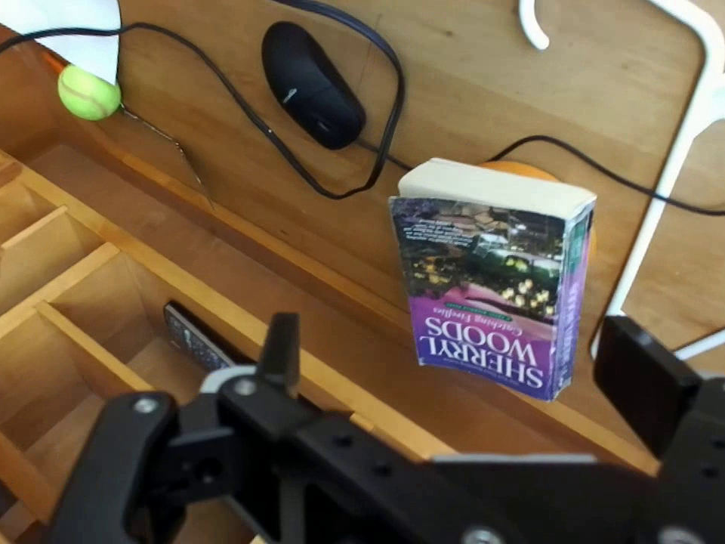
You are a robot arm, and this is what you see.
sensor-to-point 501,169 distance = 0.374 m
sensor-to-point 266,239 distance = 0.624 m
sensor-to-point 641,344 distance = 0.140 m
sensor-to-point 507,292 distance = 0.349 m
